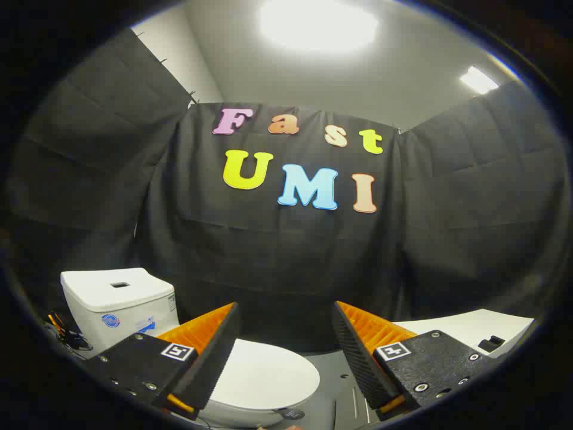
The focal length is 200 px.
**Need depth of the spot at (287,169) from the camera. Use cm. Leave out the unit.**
125

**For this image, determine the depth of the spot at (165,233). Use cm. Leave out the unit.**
103

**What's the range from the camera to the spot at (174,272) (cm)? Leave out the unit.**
98

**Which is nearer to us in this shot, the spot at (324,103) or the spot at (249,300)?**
spot at (249,300)

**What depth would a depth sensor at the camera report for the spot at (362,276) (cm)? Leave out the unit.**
109

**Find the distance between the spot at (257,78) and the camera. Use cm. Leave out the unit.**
239

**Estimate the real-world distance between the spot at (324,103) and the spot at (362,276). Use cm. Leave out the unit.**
292

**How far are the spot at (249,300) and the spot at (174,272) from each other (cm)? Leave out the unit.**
49

